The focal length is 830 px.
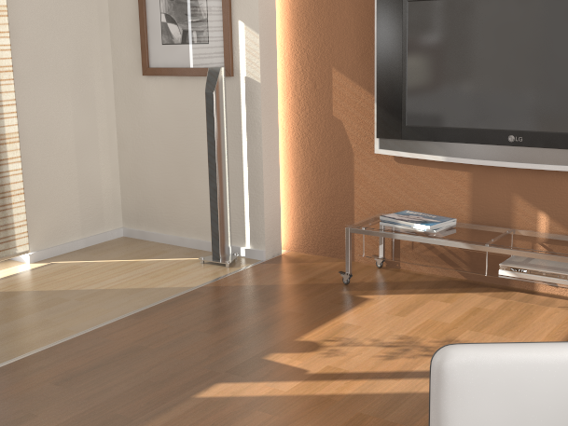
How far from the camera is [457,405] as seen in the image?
6.17ft

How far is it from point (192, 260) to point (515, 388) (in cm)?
337

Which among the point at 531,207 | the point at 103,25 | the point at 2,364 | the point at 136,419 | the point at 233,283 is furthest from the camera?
the point at 103,25

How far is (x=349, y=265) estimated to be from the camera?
4.47m

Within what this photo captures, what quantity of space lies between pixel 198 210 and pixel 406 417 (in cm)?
261

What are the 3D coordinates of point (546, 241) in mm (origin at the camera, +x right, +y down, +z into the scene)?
(1252, 138, 4002)

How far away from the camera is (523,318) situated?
3959mm

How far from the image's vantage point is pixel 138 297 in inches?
172

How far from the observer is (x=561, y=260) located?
380 cm

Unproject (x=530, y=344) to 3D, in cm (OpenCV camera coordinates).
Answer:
(55, 30, 188)

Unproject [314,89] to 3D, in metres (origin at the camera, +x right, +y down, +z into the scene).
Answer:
(0.18, -0.73, 4.90)

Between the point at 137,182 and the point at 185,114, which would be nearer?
the point at 185,114

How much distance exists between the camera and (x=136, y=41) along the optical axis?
531cm

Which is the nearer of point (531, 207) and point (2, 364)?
point (2, 364)

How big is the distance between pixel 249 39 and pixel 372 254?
56.7 inches

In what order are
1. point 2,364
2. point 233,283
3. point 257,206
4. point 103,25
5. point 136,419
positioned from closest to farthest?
1. point 136,419
2. point 2,364
3. point 233,283
4. point 257,206
5. point 103,25

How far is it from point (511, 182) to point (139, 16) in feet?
8.29

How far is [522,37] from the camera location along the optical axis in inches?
160

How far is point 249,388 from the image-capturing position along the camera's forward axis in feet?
10.6

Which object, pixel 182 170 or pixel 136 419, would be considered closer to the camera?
pixel 136 419

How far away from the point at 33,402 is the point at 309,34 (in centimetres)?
269

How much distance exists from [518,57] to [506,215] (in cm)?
83

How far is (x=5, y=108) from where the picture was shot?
4.80 meters
